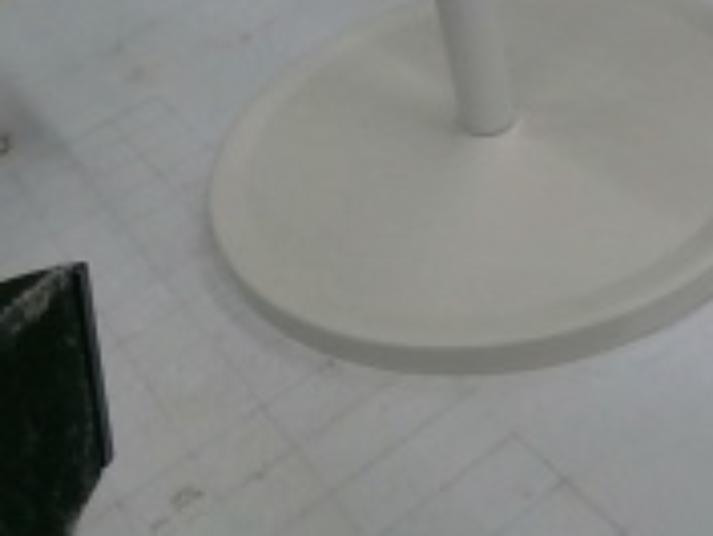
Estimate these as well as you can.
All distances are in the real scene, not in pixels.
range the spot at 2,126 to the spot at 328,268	227 mm
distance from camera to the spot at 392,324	251 mm
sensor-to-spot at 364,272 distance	270 mm
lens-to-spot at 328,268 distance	276 mm
